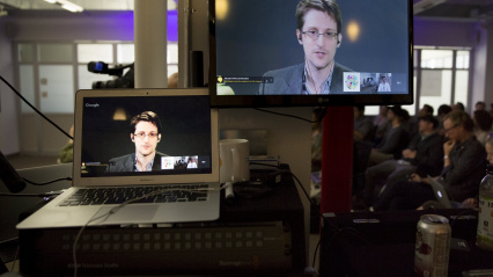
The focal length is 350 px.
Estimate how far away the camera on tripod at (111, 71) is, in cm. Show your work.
Edges: (87, 70), (134, 70)
Actual size ≈ 19.7 cm
Size in pixels = 134 - 87 = 47 px
Distance = focal length · actual size / size in pixels = 350 · 19.7 / 47 = 146.7 cm
